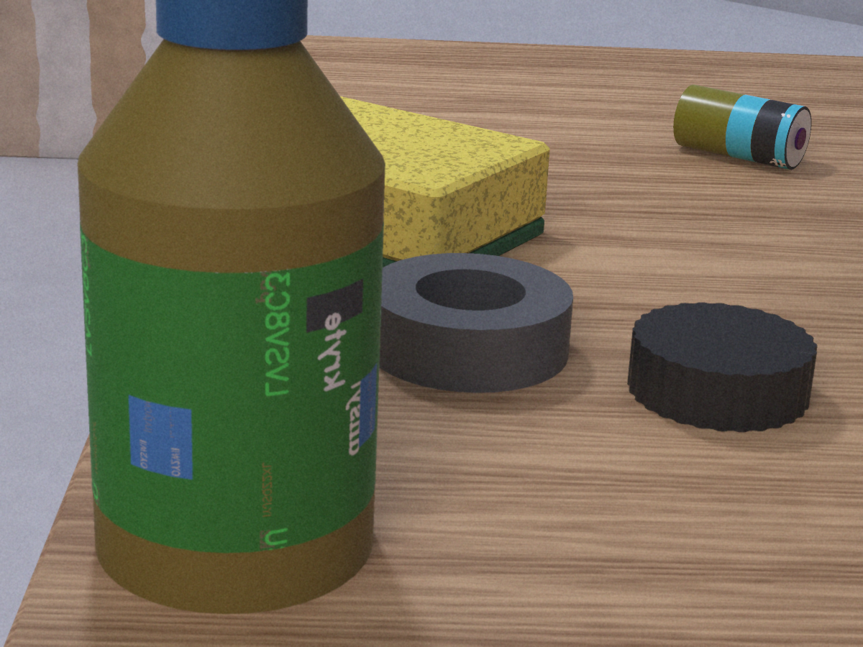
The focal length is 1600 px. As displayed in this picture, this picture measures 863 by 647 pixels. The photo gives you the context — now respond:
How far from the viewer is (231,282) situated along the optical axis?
30.8 cm

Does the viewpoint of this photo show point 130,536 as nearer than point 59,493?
Yes

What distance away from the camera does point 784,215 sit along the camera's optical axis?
59.5 centimetres

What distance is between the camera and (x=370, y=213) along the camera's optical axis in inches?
12.71

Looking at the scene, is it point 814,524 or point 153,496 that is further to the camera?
point 814,524

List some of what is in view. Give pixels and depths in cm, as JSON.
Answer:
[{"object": "cap", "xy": [721, 366], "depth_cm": 42.5}]

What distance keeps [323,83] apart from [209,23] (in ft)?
0.092

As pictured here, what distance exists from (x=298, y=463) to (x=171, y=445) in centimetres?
2.6

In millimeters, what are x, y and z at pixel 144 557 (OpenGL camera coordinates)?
(-61, -49, -337)

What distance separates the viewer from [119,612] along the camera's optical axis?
336 millimetres

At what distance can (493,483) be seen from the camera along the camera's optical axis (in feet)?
1.296

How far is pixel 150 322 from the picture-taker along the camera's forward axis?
0.314 metres

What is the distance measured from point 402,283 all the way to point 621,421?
0.078 m

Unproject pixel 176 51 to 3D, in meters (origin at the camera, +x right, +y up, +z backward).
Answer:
(-0.050, 0.053, -0.312)

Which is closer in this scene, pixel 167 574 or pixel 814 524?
pixel 167 574

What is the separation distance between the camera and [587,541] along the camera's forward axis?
0.371 metres

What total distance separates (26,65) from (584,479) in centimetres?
252.0

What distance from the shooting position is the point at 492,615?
1.119 ft
